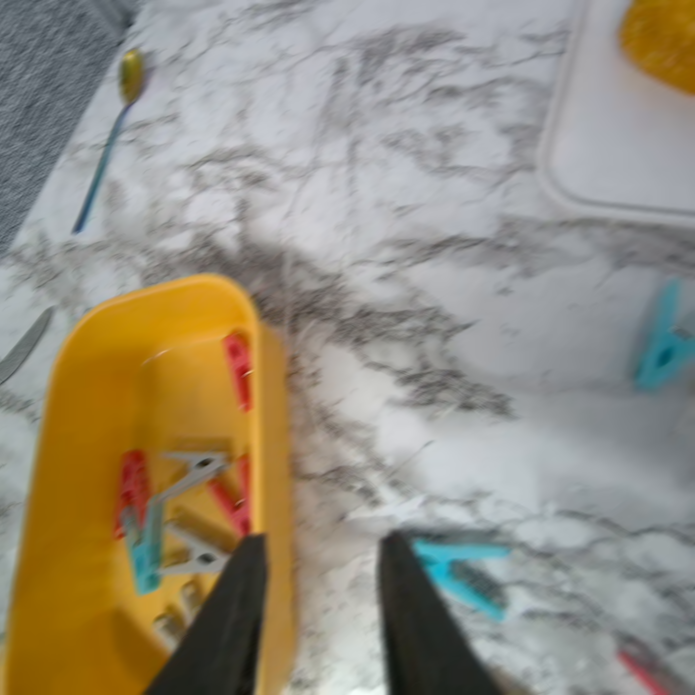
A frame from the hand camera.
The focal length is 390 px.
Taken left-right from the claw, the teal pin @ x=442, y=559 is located 62 mm right.
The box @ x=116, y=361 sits 260 mm from the gripper's fingertips.
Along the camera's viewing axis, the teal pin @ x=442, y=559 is 202 mm out.
